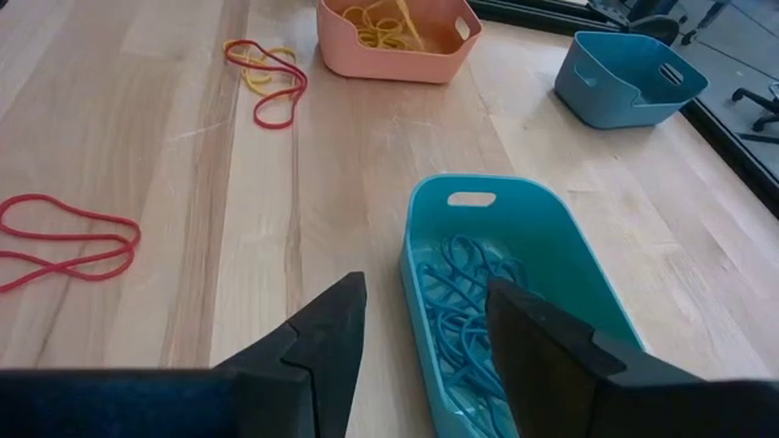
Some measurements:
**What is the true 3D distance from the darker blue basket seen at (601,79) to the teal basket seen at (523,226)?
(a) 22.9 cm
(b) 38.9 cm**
a

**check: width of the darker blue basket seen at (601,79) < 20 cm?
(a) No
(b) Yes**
b

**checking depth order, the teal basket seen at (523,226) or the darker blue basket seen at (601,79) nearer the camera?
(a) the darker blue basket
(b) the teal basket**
b

